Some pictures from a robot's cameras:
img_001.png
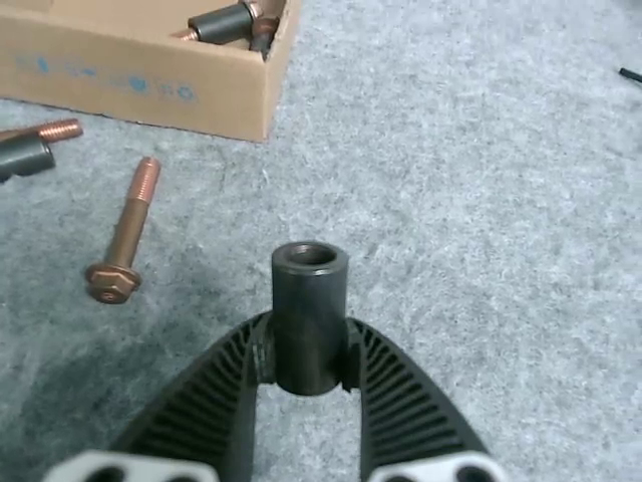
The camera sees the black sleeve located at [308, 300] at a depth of 112 mm.
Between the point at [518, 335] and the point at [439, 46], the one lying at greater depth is the point at [439, 46].
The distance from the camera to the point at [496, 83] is 288 mm.
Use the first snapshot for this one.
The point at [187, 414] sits 87 mm from the camera.
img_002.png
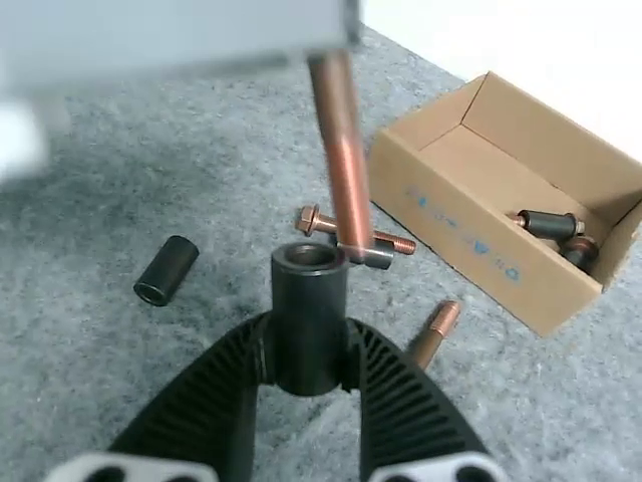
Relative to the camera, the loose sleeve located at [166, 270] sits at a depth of 225 mm.
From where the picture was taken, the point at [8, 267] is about 221 mm away.
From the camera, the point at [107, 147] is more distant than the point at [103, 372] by 88 mm.
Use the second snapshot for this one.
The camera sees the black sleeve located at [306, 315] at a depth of 108 mm.
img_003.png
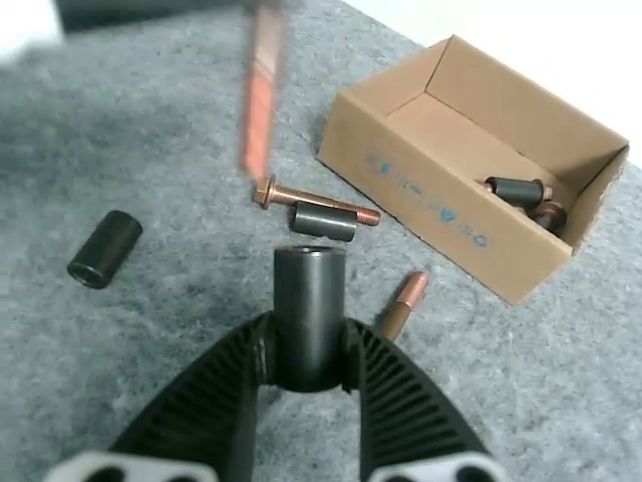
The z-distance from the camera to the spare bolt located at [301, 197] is 256 mm.
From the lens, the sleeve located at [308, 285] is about 111 mm away.
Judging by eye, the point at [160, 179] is 251 mm from the camera.
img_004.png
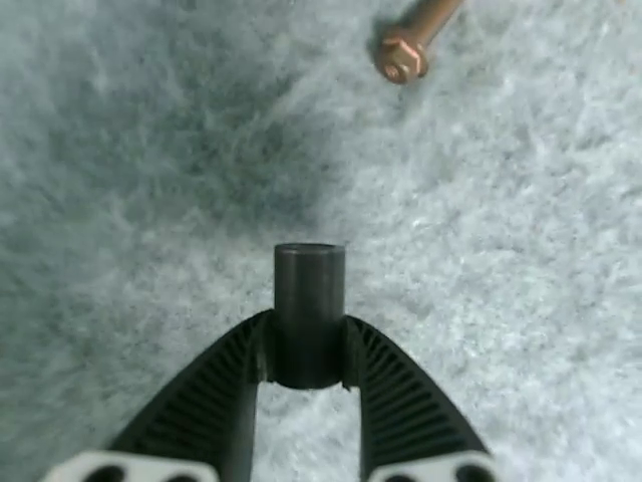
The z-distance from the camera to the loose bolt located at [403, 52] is 154 mm.
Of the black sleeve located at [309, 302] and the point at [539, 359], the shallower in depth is the black sleeve located at [309, 302].
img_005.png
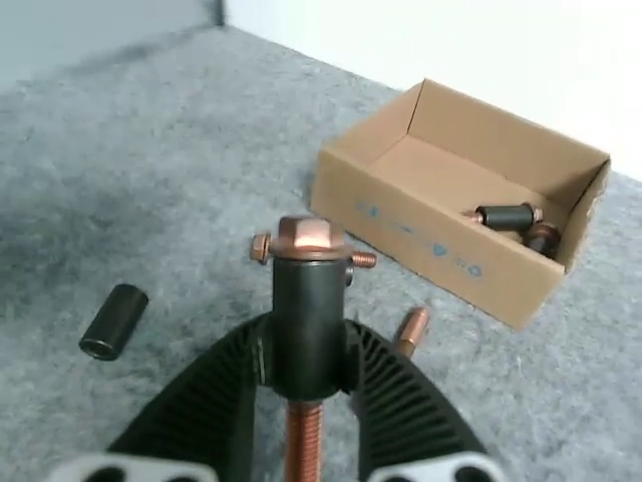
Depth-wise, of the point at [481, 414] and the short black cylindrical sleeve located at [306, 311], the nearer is the short black cylindrical sleeve located at [306, 311].
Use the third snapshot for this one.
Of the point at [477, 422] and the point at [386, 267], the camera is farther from the point at [386, 267].
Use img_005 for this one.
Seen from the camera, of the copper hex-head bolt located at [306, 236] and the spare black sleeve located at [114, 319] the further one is the spare black sleeve.
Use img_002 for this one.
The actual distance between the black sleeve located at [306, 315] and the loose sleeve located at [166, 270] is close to 139 mm.
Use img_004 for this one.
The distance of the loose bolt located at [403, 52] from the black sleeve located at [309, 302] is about 94 mm.
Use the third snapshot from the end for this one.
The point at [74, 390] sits 174 mm from the camera.
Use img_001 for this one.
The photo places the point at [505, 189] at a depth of 240 mm.
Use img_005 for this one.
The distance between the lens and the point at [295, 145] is 364 mm.
